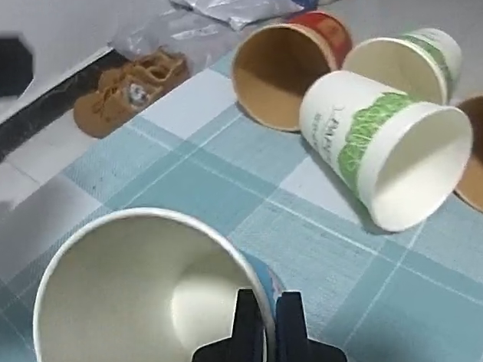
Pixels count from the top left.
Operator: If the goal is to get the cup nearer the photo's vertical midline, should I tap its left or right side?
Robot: right
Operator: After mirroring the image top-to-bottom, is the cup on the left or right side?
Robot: right
